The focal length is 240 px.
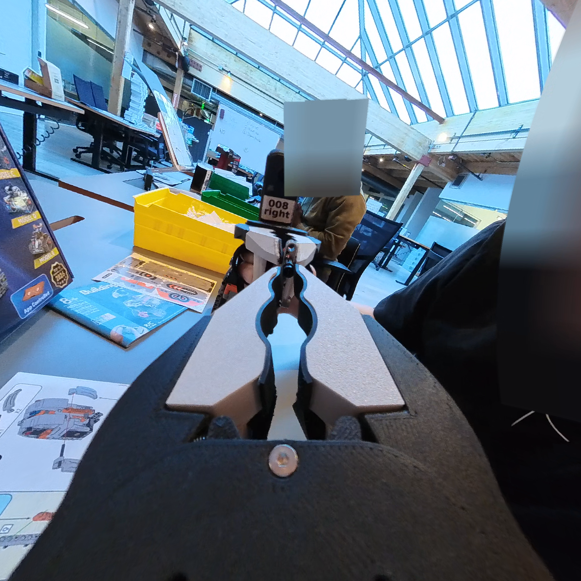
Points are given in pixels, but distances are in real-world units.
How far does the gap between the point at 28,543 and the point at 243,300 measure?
0.197 meters

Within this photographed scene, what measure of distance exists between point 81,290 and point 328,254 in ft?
3.410

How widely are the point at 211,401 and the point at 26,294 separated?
11.85 inches

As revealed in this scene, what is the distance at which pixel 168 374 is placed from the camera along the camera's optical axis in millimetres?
73

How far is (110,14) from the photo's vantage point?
4688 mm

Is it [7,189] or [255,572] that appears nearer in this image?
[255,572]

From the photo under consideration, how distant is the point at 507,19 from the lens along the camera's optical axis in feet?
12.315

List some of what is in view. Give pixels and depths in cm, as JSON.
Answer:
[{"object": "grey table", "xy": [78, 349], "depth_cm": 26.4}]

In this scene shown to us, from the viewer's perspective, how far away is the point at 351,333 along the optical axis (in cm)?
8.7

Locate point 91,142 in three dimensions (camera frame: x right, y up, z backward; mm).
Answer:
(-3668, 2735, -4501)

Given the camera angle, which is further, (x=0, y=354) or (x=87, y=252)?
(x=87, y=252)

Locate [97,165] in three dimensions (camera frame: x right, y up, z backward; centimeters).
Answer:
(-284.6, 184.9, -360.2)

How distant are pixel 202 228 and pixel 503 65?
665.0 centimetres

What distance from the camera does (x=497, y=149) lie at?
4445mm

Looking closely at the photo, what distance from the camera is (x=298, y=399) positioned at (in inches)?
12.91

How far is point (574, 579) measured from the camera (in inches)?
7.41

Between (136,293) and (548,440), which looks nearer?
(548,440)

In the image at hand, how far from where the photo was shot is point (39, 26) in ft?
12.707
